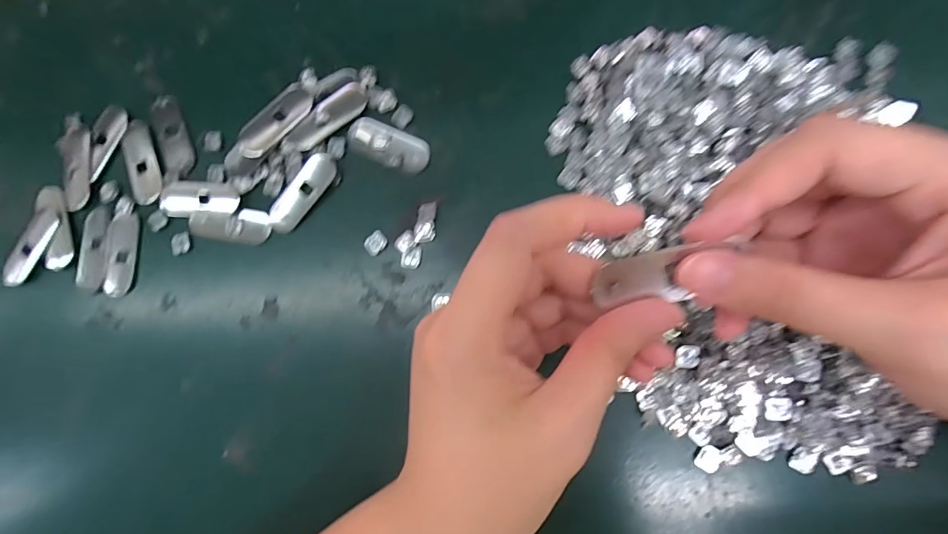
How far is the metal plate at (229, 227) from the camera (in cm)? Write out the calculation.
Opposite edges: (189, 219), (271, 229)
True size ≈ 4.9 cm
Apparent size = √((271 − 189)² + (229 − 219)²) = 83 px
Focal length ≈ 430 px
Distance from the camera = focal length × true size / apparent size = 430 × 4.9 / 83 = 25.4 cm
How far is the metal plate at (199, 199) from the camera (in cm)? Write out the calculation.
Opposite edges: (160, 199), (240, 199)
True size ≈ 4.7 cm
Apparent size = 240 − 160 = 80 px
Distance from the camera = focal length × true size / apparent size = 430 × 4.7 / 80 = 25.3 cm
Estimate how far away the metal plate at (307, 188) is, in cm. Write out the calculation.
Opposite edges: (331, 156), (273, 231)
True size ≈ 5.4 cm
Apparent size = √((331 − 273)² + (231 − 156)²) = 95 px
Distance from the camera = focal length × true size / apparent size = 430 × 5.4 / 95 = 24.4 cm
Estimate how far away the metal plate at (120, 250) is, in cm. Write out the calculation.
Opposite edges: (125, 214), (117, 297)
True size ≈ 4.9 cm
Apparent size = √((125 − 117)² + (297 − 214)²) = 83 px
Distance from the camera = focal length × true size / apparent size = 430 × 4.9 / 83 = 25.4 cm
